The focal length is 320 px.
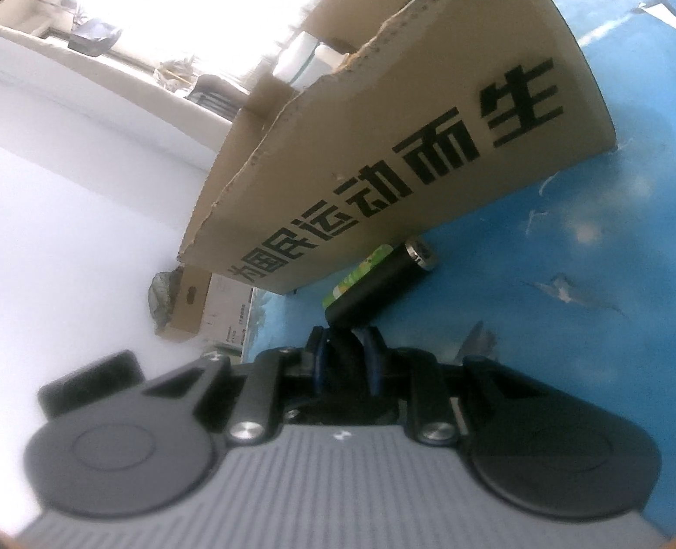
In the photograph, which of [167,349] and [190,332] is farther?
[167,349]

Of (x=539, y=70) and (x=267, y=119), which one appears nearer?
(x=539, y=70)

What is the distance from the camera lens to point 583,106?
8.5cm

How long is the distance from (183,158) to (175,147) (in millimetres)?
57

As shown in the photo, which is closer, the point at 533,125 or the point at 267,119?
the point at 533,125

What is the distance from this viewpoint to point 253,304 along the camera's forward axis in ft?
1.342

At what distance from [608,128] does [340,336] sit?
0.502 ft

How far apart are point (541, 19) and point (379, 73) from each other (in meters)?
0.057

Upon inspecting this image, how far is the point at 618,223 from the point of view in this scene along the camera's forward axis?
9.7cm

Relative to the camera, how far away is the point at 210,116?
3.478 feet

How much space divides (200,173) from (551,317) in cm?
125.4

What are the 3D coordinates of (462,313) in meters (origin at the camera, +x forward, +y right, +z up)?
(0.156, 0.063, -0.020)

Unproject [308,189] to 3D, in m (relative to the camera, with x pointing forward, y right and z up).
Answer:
(0.155, -0.015, 0.042)

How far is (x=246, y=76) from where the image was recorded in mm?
1957

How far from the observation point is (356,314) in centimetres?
20.0

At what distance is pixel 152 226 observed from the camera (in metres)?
1.048

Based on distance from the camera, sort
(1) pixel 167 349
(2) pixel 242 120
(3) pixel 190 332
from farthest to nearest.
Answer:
(1) pixel 167 349 > (3) pixel 190 332 > (2) pixel 242 120

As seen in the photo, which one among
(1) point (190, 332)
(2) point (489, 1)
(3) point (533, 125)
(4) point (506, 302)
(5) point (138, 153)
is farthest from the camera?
(1) point (190, 332)

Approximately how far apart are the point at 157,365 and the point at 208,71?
2010 mm

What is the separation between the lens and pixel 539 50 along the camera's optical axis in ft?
0.225

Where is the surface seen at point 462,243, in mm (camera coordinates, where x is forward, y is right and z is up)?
(169, 68, 16)

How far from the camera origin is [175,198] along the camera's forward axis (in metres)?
1.072

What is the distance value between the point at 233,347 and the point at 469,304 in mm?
1323
